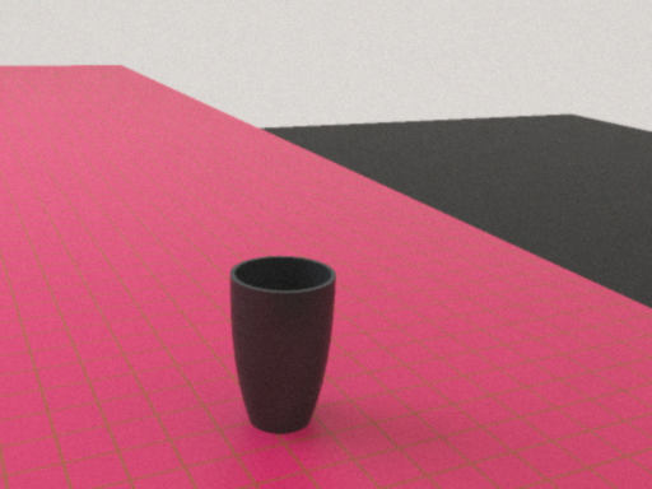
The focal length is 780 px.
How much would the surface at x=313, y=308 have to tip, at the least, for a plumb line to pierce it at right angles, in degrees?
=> approx. 89°
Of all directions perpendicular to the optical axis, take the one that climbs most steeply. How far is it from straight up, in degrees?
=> approx. 18°
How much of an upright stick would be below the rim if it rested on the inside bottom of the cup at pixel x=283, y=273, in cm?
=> approx. 7 cm
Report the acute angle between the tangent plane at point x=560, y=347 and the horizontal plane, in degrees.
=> approx. 0°
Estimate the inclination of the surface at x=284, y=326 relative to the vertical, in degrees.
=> approx. 2°
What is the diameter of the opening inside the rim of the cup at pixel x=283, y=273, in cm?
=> approx. 5 cm
